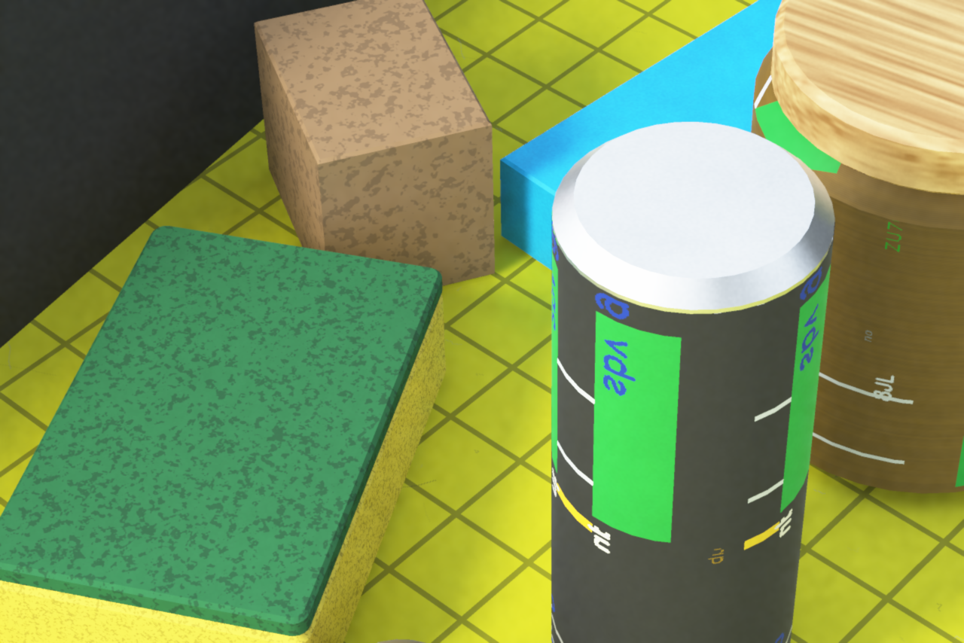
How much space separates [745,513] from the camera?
48.3 cm

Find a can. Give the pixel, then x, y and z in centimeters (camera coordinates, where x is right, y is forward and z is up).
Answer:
[684, 385], at (3.8, 45.5, -1.2)

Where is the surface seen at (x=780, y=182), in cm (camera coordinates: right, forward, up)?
(5.6, 46.1, 2.6)

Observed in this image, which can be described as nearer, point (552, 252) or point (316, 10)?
point (552, 252)

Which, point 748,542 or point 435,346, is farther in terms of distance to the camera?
point 435,346

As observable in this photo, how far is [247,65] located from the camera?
0.67 metres

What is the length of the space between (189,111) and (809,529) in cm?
20.5

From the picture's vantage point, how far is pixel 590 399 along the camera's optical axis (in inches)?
18.48

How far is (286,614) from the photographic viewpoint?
0.52m

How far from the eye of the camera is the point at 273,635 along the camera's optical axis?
0.52 m

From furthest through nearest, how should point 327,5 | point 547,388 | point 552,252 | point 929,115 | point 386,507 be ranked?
point 327,5 → point 547,388 → point 386,507 → point 929,115 → point 552,252

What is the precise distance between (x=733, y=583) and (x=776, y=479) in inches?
1.07

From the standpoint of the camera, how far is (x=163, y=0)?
629 mm

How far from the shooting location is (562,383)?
0.48m

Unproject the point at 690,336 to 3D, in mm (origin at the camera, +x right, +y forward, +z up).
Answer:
(38, 446, -3)

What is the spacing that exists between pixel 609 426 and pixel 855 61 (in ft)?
0.37

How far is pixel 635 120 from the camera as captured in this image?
2.113 feet

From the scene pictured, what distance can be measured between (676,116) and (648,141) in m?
0.18
